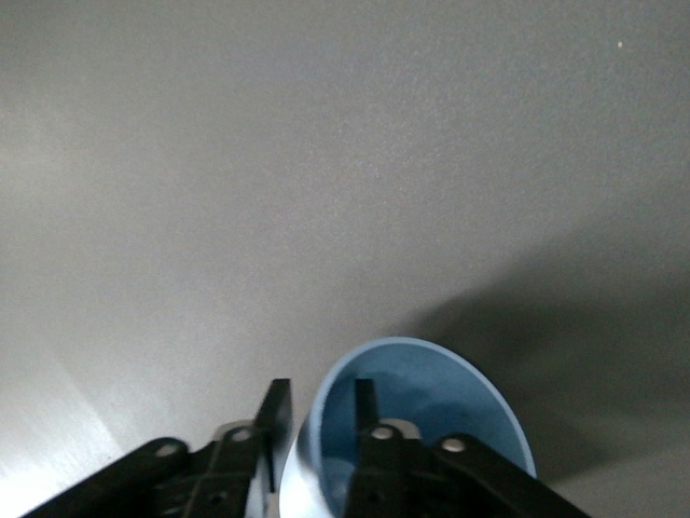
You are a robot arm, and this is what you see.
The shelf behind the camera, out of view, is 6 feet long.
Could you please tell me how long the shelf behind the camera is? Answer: 6 feet
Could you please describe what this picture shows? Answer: A black two-fingered gripper reaches towards a light blue cup on a plain grey surface, with one finger over the cup's opening and a shadow to the right.
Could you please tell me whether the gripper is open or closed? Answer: It is open.
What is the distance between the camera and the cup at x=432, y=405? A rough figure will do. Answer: 17 centimetres
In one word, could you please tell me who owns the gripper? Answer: Unknown
